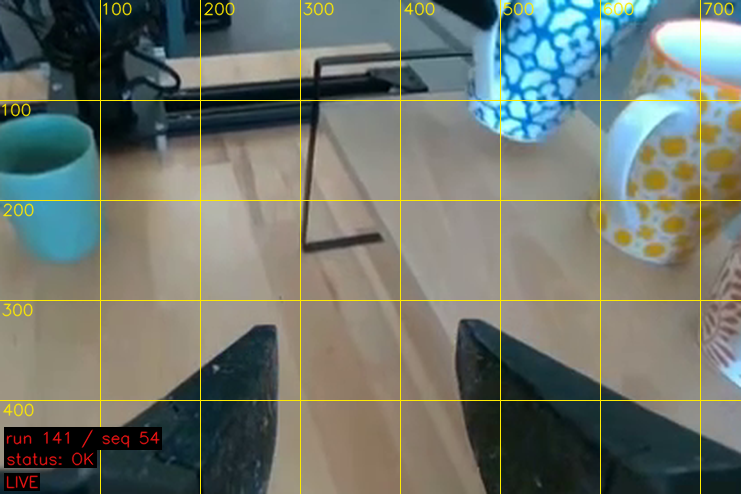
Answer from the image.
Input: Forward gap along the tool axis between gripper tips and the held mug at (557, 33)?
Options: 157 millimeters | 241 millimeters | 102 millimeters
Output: 241 millimeters
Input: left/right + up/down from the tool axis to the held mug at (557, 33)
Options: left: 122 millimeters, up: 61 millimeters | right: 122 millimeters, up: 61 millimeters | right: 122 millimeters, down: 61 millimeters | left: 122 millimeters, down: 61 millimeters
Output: right: 122 millimeters, up: 61 millimeters
